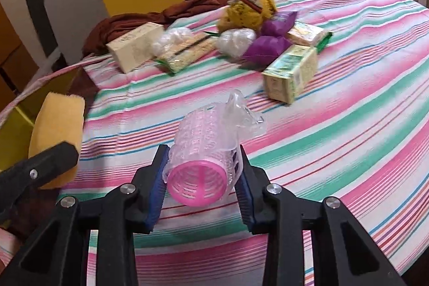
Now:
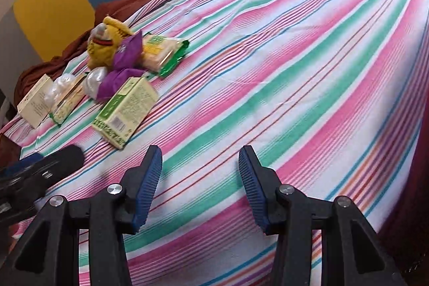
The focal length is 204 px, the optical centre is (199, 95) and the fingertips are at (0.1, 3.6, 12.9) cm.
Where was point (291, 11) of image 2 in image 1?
[397, 36]
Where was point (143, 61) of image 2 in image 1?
[289, 37]
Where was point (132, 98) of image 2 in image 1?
[307, 61]
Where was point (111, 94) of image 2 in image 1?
[274, 53]
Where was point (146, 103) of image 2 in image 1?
[312, 70]
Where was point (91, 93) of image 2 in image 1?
[233, 49]
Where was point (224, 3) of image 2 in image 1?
[343, 14]
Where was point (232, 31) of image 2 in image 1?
[362, 38]
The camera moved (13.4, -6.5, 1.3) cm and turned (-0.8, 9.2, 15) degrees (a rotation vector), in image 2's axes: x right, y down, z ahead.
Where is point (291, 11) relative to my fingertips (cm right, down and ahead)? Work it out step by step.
In image 1: (397, 36)
Lens distortion: too large to triangulate
Depth by eye ≈ 23.6 cm
Right of the camera ≈ 12.3 cm
Down from the camera ≈ -11.3 cm
From the fingertips = (right, down, depth) − fingertips = (12.3, -11.3, 23.6) − (0.1, 3.6, 12.9) = (12.2, -14.9, 10.7) cm
Between the fingers? no
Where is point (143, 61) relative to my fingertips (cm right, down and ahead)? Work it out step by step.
In image 1: (289, 37)
Lens distortion: too large to triangulate
Depth by eye ≈ 25.8 cm
Right of the camera ≈ -7.4 cm
Down from the camera ≈ -4.5 cm
From the fingertips = (right, down, depth) − fingertips = (-7.4, -4.5, 25.8) − (0.1, 3.6, 12.9) = (-7.5, -8.1, 12.9) cm
Between the fingers? no
